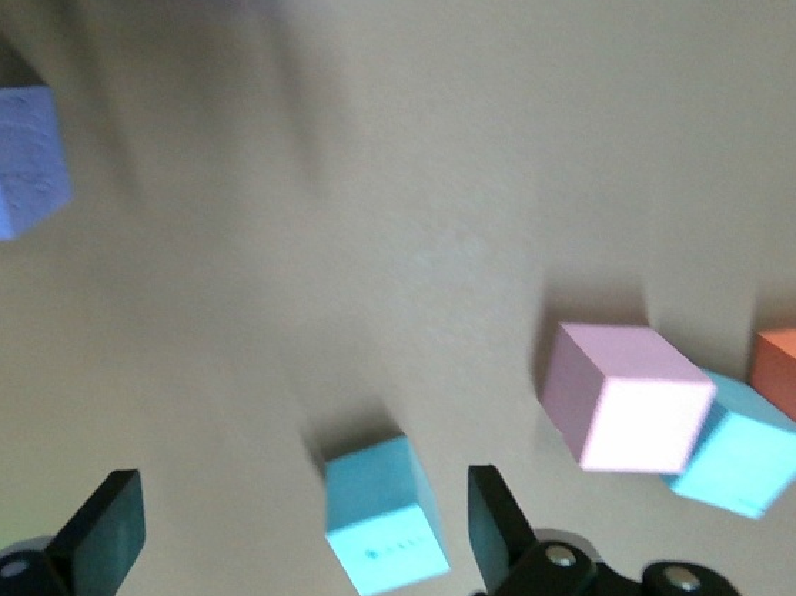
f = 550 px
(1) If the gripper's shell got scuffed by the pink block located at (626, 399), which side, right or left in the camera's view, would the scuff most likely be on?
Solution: right
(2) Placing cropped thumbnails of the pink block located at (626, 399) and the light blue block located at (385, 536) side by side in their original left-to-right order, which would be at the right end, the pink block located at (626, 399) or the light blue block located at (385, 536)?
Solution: the pink block
